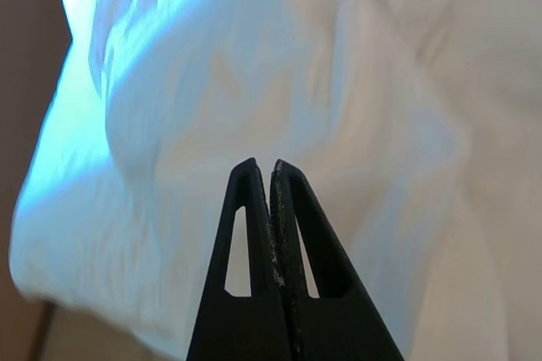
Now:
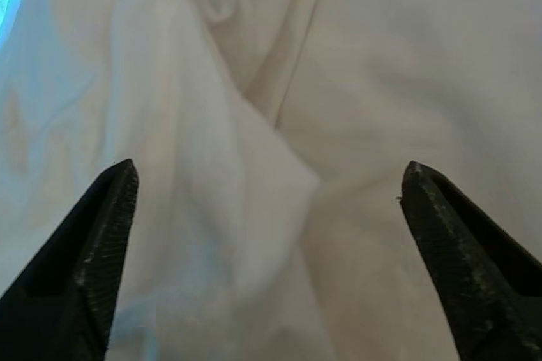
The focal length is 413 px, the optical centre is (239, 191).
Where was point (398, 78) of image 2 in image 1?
[522, 91]
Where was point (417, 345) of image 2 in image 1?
[521, 285]
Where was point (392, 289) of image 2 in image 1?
[504, 241]
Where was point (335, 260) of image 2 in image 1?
[453, 219]
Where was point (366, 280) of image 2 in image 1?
[480, 234]
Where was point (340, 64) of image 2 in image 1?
[471, 80]
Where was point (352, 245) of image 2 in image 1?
[470, 208]
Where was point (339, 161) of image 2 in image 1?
[465, 147]
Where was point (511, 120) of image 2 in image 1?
out of view
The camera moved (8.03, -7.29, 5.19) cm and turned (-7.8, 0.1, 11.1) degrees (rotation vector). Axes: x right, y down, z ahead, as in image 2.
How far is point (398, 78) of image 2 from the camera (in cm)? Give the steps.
In image 1: (522, 91)
Lens distortion: small
With the camera's turn undone = (522, 91) rotated by (7.8, -0.1, -11.1) degrees = (505, -27)
Shift in x = 505 − 398 = 107 px
Pixels from centre = 505 − 239 = 266 px
Depth = (focal length × move right − pixels from centre × move ahead) ÷ shift = (413 × 8.03 − 266 × 5.19) ÷ 107 = (3316.39 − 1380.54) ÷ 107 = 1935.85 ÷ 107 = 18.1 cm
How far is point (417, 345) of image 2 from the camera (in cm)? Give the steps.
In image 1: (521, 285)
Lens distortion: small
With the camera's turn undone = (521, 285) rotated by (7.8, -0.1, -11.1) degrees = (524, 173)
Shift in y = 173 − 345 = -172 px
Pixels from centre = 173 − 191 = -18 px
Depth = (focal length × move down − pixels from centre × move ahead) ÷ shift = (413 × (-7.29) − (-18) × 5.19) ÷ (-172) = (-3010.77 − (-93.42)) ÷ (-172) = -2917.35 ÷ (-172) = 17.0 cm
